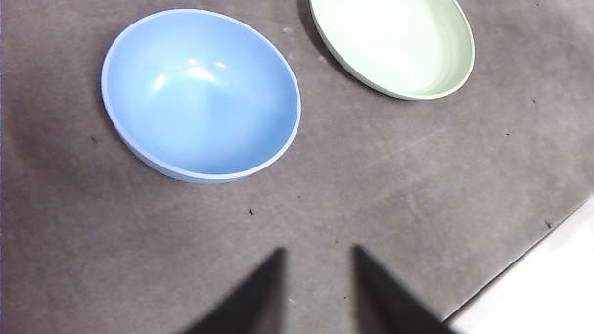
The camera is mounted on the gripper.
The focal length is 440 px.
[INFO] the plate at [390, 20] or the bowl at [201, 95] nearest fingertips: bowl
